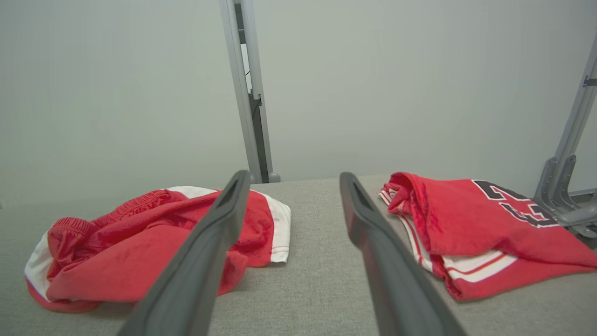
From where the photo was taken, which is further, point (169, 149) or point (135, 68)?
point (169, 149)

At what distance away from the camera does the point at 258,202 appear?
0.897 ft

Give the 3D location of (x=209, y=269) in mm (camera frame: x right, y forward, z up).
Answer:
(-25, 62, -24)

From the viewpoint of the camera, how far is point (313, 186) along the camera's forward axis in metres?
0.42

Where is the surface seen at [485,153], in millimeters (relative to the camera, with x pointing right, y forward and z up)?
(620, 736, 100)

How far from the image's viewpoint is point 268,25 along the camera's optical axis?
1.922 ft

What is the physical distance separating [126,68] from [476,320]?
0.89 meters

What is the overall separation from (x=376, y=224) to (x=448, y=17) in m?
0.76

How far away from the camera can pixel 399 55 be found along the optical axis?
613 millimetres

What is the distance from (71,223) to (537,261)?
495mm

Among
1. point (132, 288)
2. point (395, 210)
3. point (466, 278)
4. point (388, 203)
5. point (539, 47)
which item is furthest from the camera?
point (539, 47)

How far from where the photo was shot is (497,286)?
20.2 centimetres

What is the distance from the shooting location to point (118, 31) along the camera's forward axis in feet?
1.92

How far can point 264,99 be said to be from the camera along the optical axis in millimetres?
673

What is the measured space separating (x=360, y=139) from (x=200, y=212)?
0.58 m

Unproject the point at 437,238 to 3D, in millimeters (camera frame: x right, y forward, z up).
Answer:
(142, 230, -56)

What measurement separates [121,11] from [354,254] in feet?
2.65

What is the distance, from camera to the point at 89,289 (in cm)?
18.1

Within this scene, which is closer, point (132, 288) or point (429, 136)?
point (132, 288)

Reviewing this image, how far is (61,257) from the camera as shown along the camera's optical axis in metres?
0.23

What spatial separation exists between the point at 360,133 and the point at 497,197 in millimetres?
453

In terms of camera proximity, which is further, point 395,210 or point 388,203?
point 388,203

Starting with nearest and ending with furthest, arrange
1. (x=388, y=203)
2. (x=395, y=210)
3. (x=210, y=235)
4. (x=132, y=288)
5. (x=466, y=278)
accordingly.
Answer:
(x=210, y=235), (x=132, y=288), (x=466, y=278), (x=395, y=210), (x=388, y=203)
